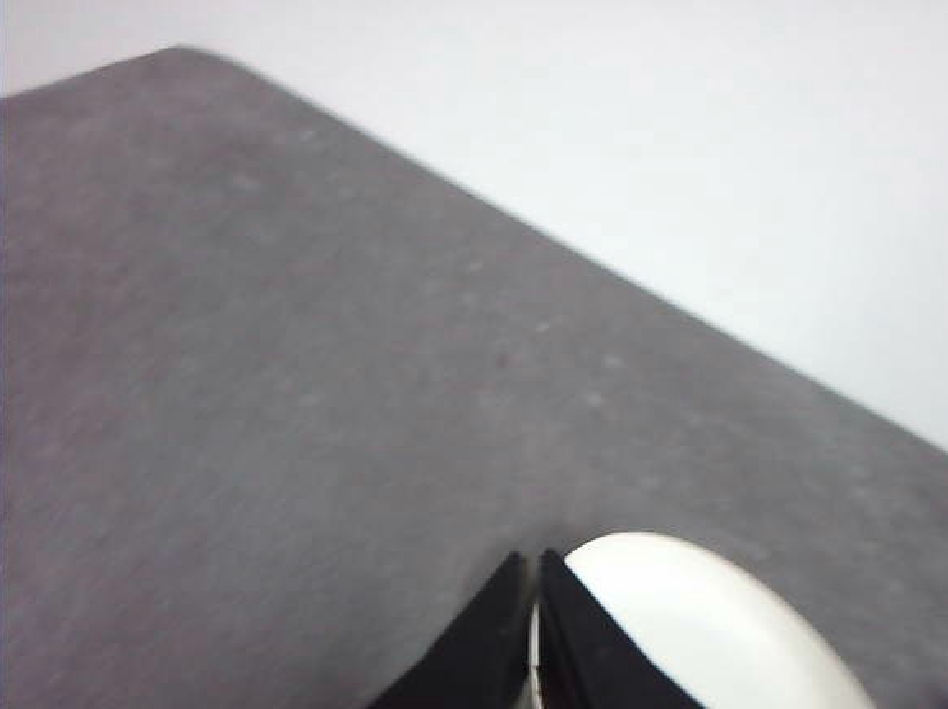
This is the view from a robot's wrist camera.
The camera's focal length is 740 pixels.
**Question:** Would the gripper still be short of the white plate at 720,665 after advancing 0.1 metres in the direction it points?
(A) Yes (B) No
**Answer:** (A) Yes

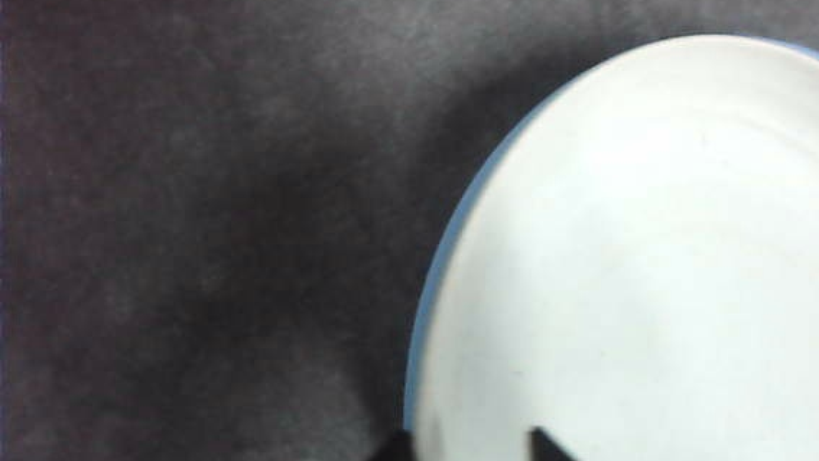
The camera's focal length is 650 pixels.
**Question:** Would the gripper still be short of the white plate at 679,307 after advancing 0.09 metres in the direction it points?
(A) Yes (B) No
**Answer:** (B) No

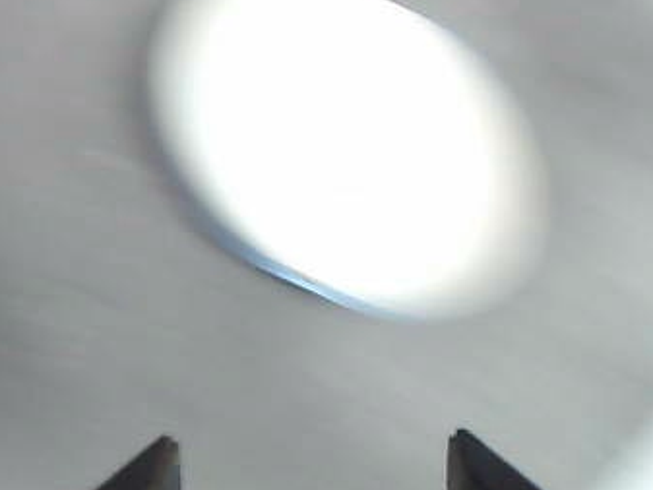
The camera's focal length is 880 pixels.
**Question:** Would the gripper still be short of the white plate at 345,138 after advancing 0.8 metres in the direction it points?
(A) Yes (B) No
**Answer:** (B) No

